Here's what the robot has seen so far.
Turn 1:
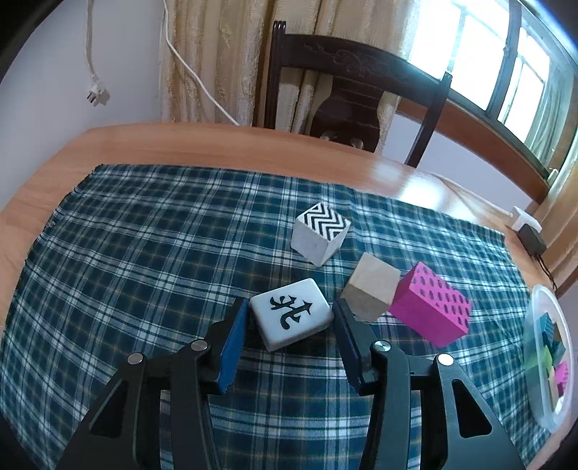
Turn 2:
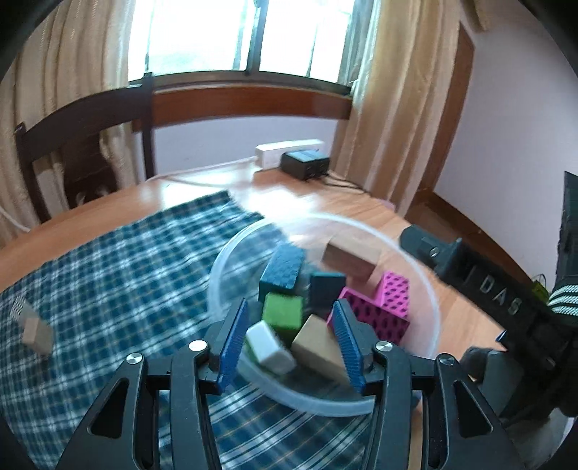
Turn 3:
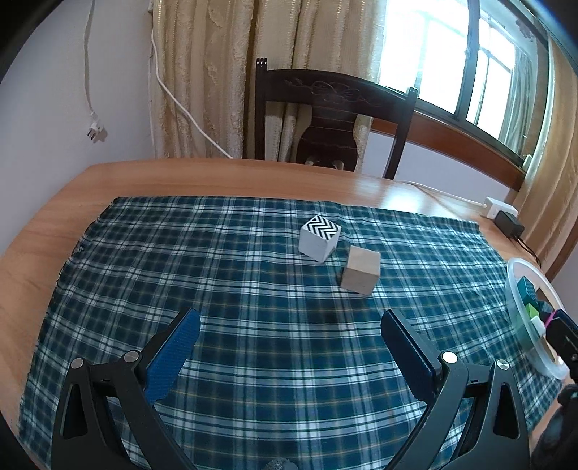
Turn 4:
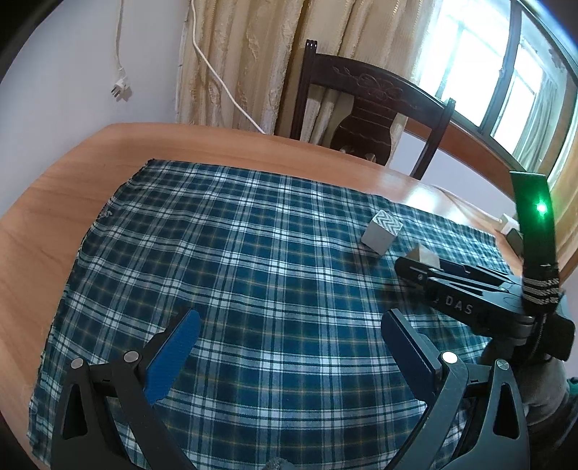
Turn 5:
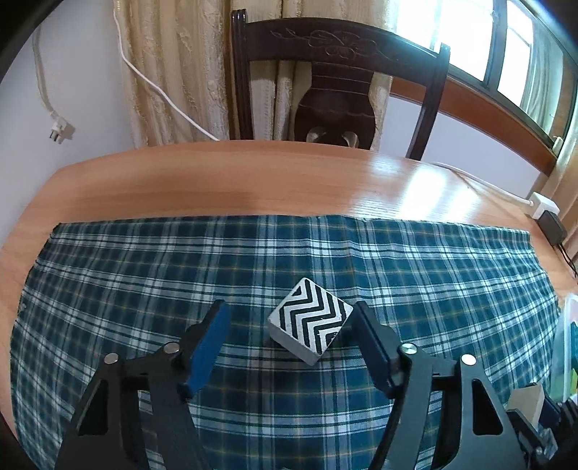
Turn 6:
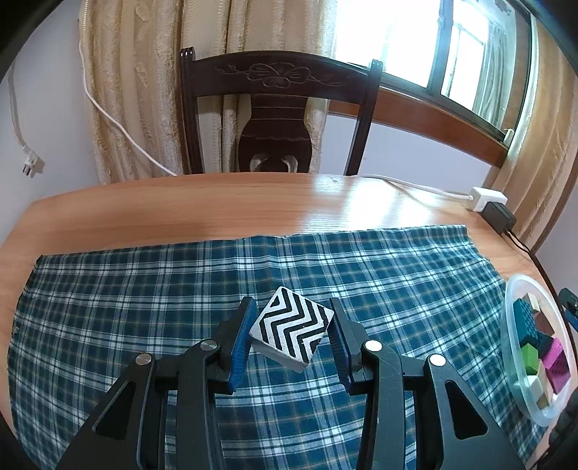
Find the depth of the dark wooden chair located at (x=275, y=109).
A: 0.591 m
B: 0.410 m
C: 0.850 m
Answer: B: 0.410 m
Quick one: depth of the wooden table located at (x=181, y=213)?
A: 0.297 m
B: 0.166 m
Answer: A: 0.297 m
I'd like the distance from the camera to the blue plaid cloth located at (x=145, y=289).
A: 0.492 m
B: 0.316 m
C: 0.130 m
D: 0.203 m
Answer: D: 0.203 m
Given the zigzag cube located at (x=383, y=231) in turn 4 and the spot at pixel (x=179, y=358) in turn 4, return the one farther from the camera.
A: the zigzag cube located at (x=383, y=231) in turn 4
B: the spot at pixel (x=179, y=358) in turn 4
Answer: A: the zigzag cube located at (x=383, y=231) in turn 4
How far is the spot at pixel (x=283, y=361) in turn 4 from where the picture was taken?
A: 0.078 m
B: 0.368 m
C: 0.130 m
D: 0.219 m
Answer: C: 0.130 m
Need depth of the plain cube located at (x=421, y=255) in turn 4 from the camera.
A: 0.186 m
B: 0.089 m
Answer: A: 0.186 m
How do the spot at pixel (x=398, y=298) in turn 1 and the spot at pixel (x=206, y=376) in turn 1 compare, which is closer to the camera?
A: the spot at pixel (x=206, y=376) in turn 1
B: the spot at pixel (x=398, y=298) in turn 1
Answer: A: the spot at pixel (x=206, y=376) in turn 1
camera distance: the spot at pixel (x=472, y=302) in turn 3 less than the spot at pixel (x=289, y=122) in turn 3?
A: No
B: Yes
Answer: B: Yes
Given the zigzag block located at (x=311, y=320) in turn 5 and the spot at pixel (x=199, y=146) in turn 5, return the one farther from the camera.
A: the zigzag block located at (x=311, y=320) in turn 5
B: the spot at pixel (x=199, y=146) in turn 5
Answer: B: the spot at pixel (x=199, y=146) in turn 5
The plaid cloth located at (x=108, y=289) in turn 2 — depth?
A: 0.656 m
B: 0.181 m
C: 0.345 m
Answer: B: 0.181 m
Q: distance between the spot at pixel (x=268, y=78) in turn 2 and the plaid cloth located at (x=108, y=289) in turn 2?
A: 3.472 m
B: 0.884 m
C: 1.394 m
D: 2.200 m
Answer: B: 0.884 m
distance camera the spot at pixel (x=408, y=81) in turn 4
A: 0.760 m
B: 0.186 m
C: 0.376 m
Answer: C: 0.376 m
